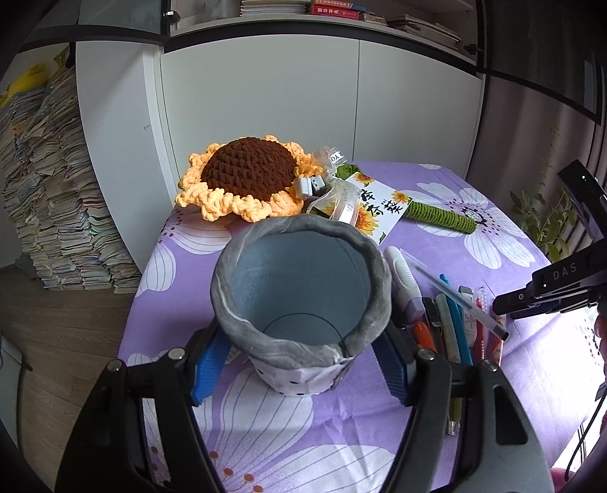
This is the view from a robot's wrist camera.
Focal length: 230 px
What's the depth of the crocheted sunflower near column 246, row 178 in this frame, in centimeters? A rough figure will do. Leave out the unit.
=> 26
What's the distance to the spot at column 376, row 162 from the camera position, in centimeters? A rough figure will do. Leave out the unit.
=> 45
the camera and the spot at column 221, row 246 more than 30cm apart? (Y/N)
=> N.
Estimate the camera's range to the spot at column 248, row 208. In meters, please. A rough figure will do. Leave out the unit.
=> 0.23
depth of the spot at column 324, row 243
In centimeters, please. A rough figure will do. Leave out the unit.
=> 11
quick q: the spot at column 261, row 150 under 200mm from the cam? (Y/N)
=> N.
